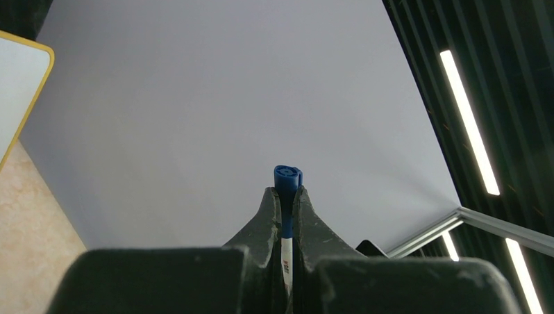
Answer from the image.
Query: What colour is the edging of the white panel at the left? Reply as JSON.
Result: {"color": "yellow"}
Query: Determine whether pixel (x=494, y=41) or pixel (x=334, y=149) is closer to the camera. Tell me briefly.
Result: Pixel (x=334, y=149), it seems.
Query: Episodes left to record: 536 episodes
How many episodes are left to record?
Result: There are 536 episodes left to record.
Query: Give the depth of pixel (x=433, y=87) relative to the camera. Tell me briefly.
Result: Looks like 2.63 m.
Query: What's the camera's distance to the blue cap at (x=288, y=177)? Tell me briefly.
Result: The depth is 0.14 m.
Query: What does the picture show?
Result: A dark gripper holds a blue-topped, pen-like object upright in a tilted view of a room with a pale wall and bright strip lights.
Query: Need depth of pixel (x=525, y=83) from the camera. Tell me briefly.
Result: Estimated at 1.92 m.
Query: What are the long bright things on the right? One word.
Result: Lights
